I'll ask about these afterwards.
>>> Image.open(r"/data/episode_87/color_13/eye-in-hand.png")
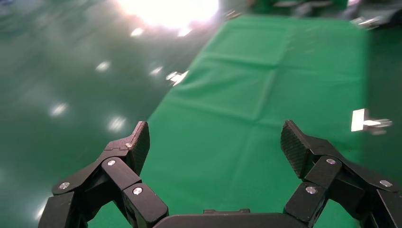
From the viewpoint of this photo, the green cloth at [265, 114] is 60.8 centimeters away.
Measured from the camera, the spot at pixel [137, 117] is 65.1 centimeters away.
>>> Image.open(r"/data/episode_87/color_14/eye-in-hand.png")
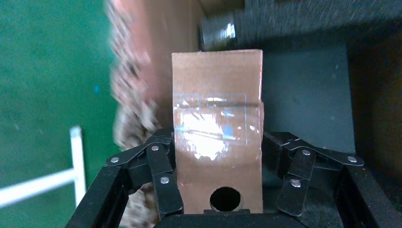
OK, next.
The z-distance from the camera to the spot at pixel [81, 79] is 35.2 centimeters.
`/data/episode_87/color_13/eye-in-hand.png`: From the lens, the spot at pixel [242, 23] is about 91.5 centimeters away.
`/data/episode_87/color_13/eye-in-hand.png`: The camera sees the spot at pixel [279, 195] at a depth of 47.3 centimeters.
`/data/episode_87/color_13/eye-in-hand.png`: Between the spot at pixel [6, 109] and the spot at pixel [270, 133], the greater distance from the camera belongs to the spot at pixel [6, 109].
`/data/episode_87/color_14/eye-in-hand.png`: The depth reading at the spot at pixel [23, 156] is 30.6 centimeters.
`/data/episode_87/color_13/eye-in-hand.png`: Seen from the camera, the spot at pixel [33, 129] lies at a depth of 65.7 centimeters.
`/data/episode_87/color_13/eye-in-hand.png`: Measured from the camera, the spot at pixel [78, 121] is 66.1 centimeters away.
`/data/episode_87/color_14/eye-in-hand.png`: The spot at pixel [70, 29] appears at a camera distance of 34.6 centimeters.
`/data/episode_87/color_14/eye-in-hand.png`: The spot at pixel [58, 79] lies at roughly 34.2 centimeters from the camera.
